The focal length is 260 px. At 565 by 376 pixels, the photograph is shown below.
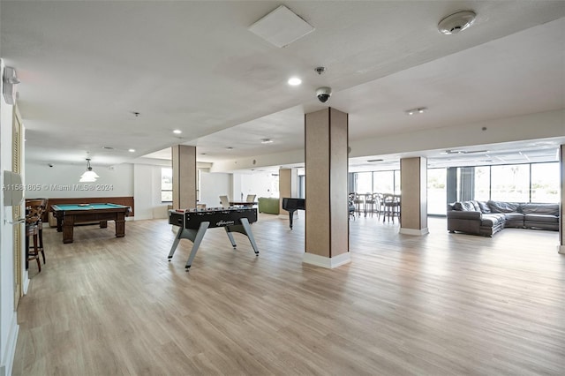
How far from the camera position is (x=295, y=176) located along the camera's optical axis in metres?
11.8

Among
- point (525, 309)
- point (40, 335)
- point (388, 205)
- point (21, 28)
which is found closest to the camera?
point (21, 28)

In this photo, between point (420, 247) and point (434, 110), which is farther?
point (420, 247)

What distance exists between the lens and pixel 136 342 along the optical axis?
217cm

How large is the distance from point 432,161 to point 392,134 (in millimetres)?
3928

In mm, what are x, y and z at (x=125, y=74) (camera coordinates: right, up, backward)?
(-1542, 1116, -2598)

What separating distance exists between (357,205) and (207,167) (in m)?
7.75

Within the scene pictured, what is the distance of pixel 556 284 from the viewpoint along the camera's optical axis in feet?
11.3

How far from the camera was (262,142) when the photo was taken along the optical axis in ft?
24.3

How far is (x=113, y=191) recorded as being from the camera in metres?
10.9

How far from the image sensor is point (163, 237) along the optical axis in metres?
6.81

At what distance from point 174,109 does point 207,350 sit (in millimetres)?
3075

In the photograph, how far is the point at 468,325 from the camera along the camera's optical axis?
2.41m

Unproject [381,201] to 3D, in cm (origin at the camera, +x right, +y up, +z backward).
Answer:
(426, -59, -1134)

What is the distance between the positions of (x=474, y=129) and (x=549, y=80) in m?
2.15

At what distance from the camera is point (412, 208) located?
737cm

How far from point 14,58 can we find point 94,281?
279 centimetres

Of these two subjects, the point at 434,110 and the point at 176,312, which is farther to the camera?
the point at 434,110

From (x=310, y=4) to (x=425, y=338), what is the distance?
2643 mm

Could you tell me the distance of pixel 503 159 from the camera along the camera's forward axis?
8719 millimetres

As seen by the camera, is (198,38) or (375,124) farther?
(375,124)

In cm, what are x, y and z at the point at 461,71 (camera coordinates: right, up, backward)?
(198, 129, -292)

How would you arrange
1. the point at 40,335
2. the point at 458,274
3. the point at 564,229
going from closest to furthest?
1. the point at 40,335
2. the point at 458,274
3. the point at 564,229
